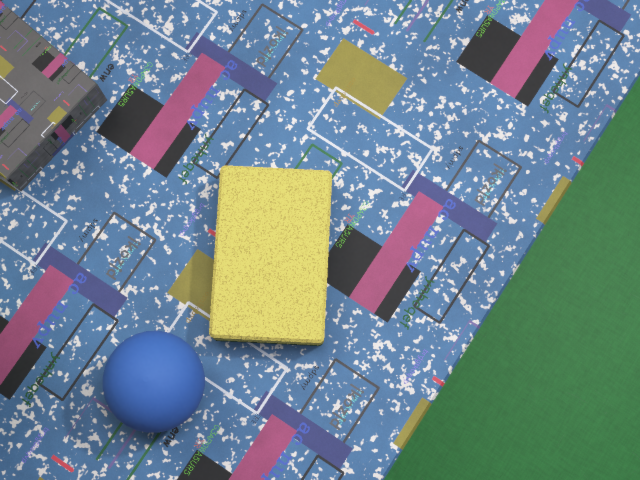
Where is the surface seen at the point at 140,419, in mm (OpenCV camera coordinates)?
(-108, 108, 628)

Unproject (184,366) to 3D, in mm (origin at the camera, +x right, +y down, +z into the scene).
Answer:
(-82, 77, 633)

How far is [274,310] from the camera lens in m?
0.665

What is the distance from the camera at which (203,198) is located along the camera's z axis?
70.6 cm

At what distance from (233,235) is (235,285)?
0.033 meters

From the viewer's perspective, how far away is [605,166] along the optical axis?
1.495 m

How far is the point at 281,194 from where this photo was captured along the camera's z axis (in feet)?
2.226

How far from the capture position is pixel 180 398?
2.063 ft

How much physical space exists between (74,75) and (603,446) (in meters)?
1.000

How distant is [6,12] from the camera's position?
0.691 metres

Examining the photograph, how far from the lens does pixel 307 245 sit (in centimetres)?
67.3

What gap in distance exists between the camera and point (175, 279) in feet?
2.284

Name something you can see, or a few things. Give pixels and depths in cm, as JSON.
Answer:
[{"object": "ball", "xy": [153, 381], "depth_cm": 62.2}]

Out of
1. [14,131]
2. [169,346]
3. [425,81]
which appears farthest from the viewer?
[425,81]

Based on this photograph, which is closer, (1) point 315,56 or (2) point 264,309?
(2) point 264,309

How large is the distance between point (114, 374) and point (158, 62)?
224mm

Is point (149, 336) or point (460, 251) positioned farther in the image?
point (460, 251)

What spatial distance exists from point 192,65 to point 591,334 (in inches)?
35.46
